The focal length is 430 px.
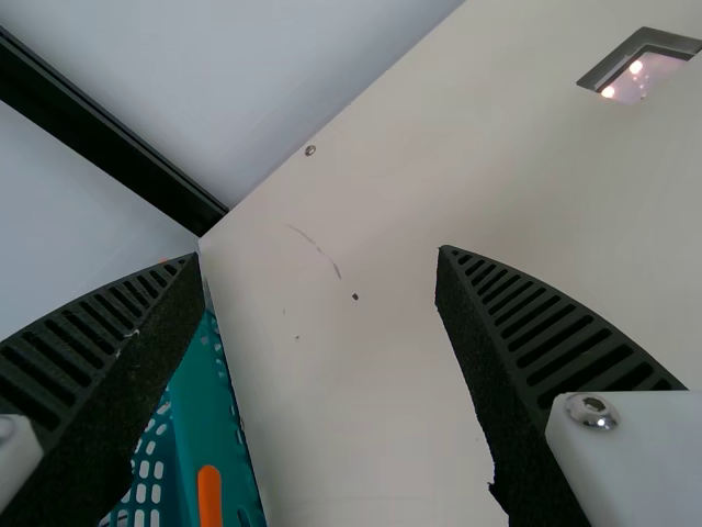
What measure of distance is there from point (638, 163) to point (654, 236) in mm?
54

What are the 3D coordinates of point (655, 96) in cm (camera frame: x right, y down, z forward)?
(20.4, -10.8, 28.4)

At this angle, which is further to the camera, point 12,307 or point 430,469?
point 12,307

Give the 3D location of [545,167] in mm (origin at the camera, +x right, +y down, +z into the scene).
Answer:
(137, -63, 300)

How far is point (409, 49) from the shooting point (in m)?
0.496

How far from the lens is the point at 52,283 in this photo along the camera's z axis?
1.680ft

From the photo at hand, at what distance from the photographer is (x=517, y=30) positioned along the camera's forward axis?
0.384m

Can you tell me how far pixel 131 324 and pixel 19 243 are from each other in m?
0.490

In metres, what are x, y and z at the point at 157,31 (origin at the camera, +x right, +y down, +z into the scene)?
(-0.183, -0.213, 0.400)

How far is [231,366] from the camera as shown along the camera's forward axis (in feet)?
1.189

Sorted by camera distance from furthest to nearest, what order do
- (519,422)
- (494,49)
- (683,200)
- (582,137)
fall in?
(494,49) > (582,137) > (683,200) > (519,422)

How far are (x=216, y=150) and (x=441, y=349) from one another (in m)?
0.351

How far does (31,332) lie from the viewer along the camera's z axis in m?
0.086

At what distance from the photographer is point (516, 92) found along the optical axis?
0.348 metres

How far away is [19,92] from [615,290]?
1.540 feet

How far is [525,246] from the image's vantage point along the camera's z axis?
0.917 feet

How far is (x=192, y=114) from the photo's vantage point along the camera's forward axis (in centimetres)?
45.5

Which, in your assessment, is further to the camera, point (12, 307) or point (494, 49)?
point (12, 307)

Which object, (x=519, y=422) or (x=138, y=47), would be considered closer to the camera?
(x=519, y=422)

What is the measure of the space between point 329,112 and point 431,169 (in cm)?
20.5

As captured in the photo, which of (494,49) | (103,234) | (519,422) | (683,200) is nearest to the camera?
(519,422)

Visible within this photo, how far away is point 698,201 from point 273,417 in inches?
11.99

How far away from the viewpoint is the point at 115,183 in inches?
18.47
